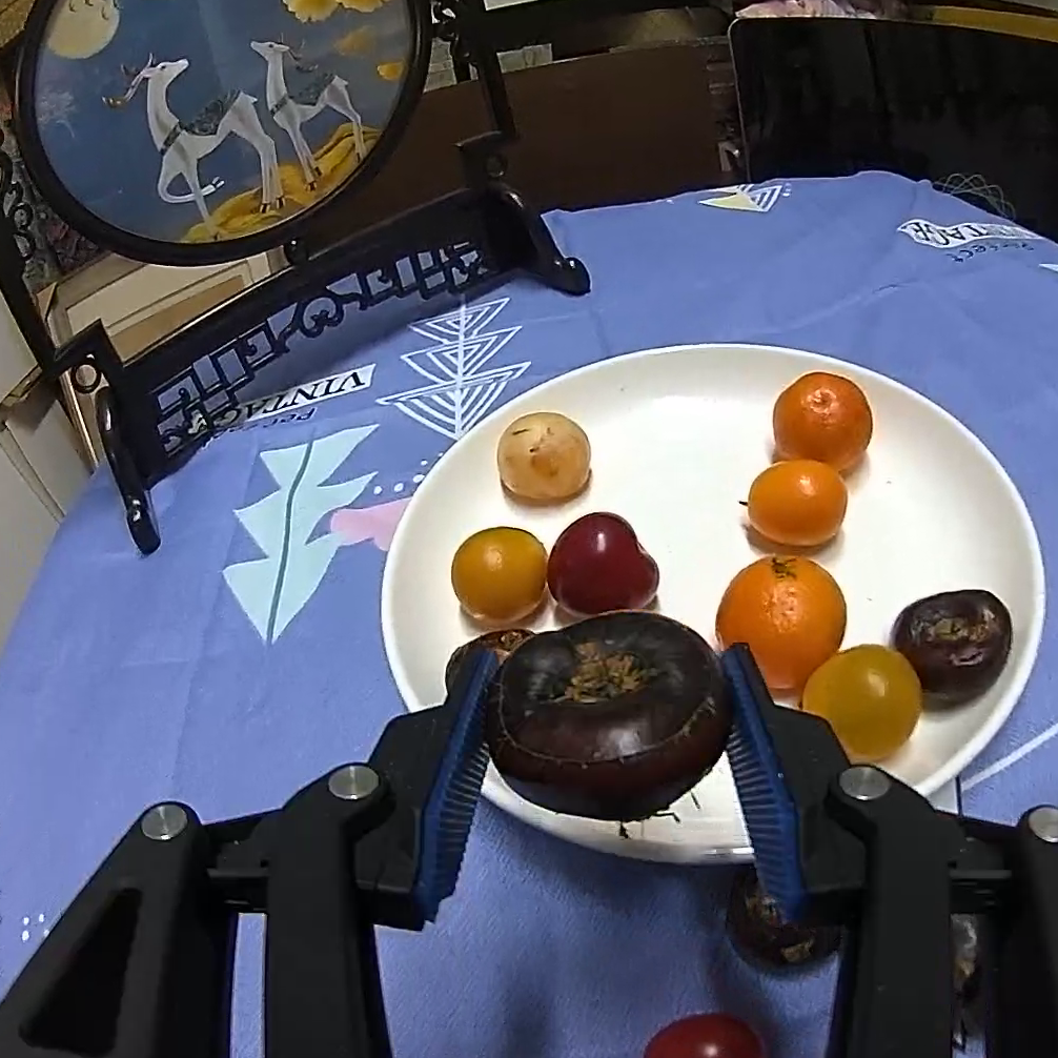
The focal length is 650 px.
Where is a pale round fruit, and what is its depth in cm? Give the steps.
Location: (542, 448)
Endpoints: (496, 457), (590, 457)
Span in the image = 590 − 496 = 94 px
Physical span ≈ 4.2 cm
Distance = focal length × physical span ÷ span in the image = 650 × 4.2 ÷ 94 = 29.0 cm
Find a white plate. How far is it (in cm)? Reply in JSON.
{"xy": [676, 424], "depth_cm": 32.2}
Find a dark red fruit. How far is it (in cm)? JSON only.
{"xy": [717, 1051], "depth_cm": 11.5}
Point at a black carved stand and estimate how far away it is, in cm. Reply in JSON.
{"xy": [162, 400], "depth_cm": 37.8}
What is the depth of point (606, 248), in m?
0.55
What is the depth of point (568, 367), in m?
0.41
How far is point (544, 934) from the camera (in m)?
0.17
